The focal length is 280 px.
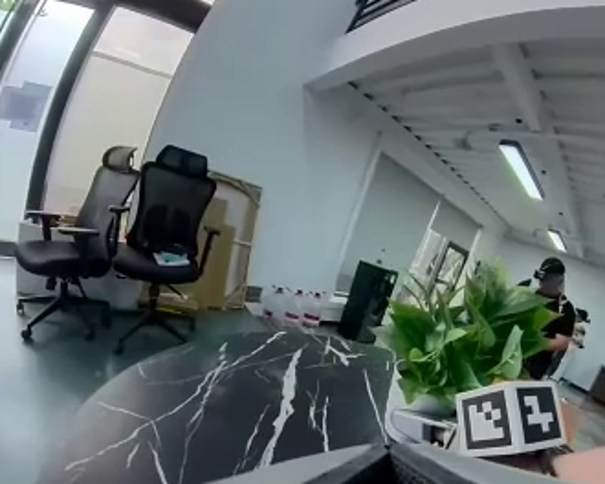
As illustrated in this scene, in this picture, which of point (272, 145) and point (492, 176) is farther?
point (492, 176)

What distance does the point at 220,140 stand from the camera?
2.754 meters

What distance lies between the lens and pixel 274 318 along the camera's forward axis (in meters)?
3.180

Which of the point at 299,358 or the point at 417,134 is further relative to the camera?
the point at 417,134

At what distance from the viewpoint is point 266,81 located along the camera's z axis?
110.67 inches

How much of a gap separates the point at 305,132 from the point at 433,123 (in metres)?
1.498

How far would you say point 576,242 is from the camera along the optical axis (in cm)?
346.1

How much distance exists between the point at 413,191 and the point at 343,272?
1.691 m

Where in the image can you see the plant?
(472, 334)

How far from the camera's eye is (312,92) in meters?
3.035

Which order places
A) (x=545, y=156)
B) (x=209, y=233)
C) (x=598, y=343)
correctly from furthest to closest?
(x=598, y=343) > (x=545, y=156) > (x=209, y=233)

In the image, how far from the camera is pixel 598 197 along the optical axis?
7.202 ft

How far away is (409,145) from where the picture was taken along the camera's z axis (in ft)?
12.084

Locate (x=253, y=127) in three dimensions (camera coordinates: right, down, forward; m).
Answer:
(-0.503, -1.133, 2.865)

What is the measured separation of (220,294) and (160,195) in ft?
3.625

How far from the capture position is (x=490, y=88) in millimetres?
1973

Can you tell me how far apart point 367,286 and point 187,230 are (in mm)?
2206

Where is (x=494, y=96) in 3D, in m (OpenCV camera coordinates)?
(1.546, -1.399, 2.025)
